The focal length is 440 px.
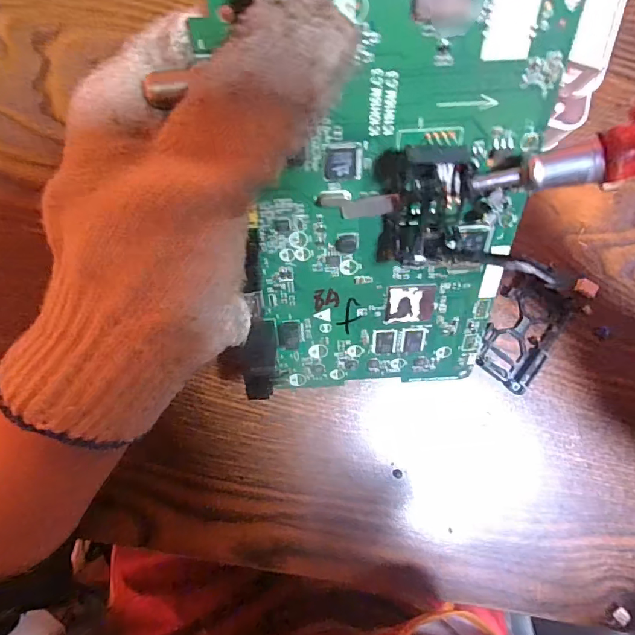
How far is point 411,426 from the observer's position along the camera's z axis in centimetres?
24.6

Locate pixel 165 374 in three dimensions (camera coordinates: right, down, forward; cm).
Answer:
(-4.9, 1.9, 14.1)

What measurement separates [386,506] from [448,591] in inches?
2.24

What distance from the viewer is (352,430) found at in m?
0.242

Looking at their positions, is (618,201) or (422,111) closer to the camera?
(422,111)

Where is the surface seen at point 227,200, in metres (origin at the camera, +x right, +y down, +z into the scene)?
(-0.024, -0.030, 0.118)

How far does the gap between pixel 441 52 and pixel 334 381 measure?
0.143m

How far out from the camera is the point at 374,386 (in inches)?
9.68

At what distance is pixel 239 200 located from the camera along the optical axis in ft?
0.394

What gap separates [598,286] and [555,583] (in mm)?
171

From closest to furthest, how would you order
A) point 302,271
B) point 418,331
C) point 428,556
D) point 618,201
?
point 302,271 → point 418,331 → point 428,556 → point 618,201

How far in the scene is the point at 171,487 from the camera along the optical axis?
0.227 meters

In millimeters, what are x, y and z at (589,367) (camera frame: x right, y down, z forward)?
(159, 30, 258)

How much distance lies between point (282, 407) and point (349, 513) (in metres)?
0.068

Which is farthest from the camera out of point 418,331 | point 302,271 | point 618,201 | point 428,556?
point 618,201

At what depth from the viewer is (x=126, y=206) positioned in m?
0.114

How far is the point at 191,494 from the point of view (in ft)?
0.751

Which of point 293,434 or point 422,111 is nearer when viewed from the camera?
point 422,111

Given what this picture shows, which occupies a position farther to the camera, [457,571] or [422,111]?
[457,571]

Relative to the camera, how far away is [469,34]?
123 mm

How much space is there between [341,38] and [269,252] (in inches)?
3.14

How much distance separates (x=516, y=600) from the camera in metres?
0.242
